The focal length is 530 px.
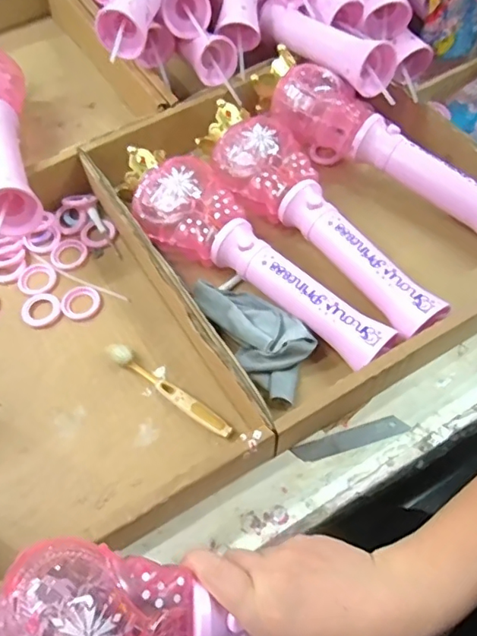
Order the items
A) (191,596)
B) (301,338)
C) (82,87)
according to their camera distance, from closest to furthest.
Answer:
(191,596) → (301,338) → (82,87)

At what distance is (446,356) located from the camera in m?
0.49

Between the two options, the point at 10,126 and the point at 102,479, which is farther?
the point at 10,126

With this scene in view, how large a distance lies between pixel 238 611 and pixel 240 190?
0.39 meters

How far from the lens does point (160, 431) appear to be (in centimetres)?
45.1

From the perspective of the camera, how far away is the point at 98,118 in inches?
26.52

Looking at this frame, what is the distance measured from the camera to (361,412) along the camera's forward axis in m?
0.46

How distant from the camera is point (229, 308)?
1.604 feet

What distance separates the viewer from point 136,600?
0.27 metres

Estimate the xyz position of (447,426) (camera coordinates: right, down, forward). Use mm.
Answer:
(178, 94, 448)

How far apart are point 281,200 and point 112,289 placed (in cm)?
18.7

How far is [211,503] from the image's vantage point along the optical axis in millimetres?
424

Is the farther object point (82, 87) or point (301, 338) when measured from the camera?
point (82, 87)

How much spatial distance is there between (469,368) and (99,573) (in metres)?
0.36

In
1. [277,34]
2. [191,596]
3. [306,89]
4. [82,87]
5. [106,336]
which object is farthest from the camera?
[82,87]

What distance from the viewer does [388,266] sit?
0.48 m

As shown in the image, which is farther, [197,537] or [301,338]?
[301,338]

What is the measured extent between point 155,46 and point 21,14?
10.34 inches

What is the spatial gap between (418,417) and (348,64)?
0.36m

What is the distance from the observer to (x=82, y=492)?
42.4 cm

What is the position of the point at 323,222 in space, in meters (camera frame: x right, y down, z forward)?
(0.080, -0.087, 0.511)

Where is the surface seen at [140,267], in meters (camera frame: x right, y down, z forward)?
(-0.098, -0.049, 0.542)

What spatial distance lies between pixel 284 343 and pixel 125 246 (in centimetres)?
20.7
